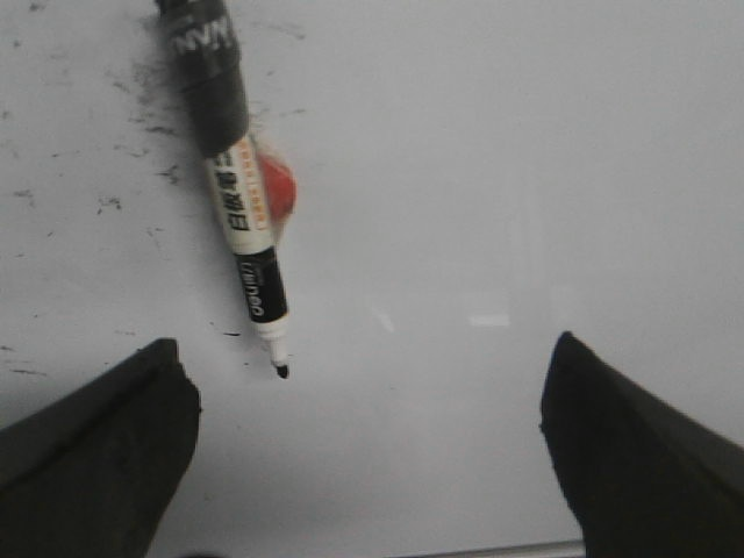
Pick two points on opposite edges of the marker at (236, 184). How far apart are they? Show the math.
Actual size: about 1.7 cm
Opposite edges: (210, 192), (261, 177)
Size in pixels = sqrt((261 - 210)^2 + (192 - 177)^2) = 53 px
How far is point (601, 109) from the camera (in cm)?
22.2
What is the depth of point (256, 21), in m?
0.196
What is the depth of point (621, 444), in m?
0.094
